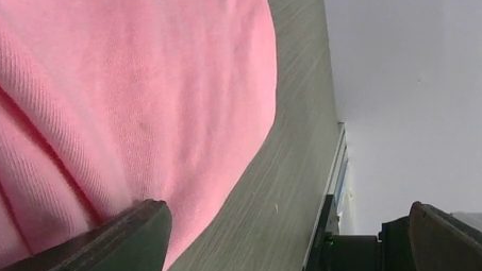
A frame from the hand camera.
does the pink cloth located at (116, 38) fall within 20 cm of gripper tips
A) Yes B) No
A
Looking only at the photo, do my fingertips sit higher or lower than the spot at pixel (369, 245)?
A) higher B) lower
A
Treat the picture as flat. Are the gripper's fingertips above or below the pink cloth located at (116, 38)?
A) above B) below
B
